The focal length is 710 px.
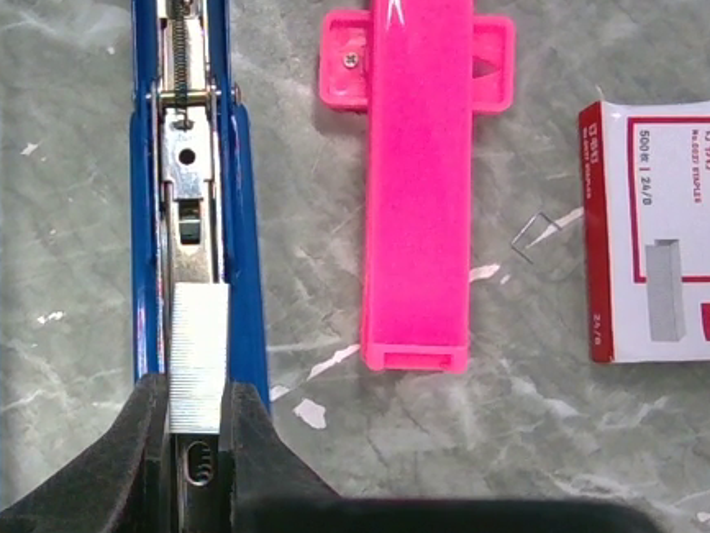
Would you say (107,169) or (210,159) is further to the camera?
(107,169)

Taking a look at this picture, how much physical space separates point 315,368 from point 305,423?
1.5 cm

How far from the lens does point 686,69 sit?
0.216 meters

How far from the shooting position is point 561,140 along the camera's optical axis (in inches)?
8.18

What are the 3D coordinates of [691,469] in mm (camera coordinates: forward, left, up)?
(199, -87, -54)

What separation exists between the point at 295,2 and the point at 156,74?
0.173 feet

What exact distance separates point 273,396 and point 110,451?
9.0cm

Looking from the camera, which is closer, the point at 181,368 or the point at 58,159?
the point at 181,368

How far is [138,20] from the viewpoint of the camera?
0.575 feet

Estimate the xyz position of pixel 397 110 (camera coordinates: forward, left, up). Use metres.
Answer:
(0.185, -0.010, 0.039)

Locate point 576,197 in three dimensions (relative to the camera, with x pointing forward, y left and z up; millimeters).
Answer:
(206, -58, 18)

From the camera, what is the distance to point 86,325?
0.594 feet

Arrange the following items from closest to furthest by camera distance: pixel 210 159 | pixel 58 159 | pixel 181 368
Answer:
pixel 181 368 → pixel 210 159 → pixel 58 159

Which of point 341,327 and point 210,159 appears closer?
point 210,159

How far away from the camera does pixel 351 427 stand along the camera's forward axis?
0.188m

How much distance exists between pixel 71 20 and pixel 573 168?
0.474ft

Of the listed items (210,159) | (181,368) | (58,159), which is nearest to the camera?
(181,368)

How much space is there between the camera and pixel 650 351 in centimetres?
19.0

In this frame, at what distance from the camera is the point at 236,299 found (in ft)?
0.574

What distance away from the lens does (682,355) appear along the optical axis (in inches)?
7.51

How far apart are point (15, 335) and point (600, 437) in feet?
0.517

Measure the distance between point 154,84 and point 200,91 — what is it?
11mm

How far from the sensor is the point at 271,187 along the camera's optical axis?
194 millimetres
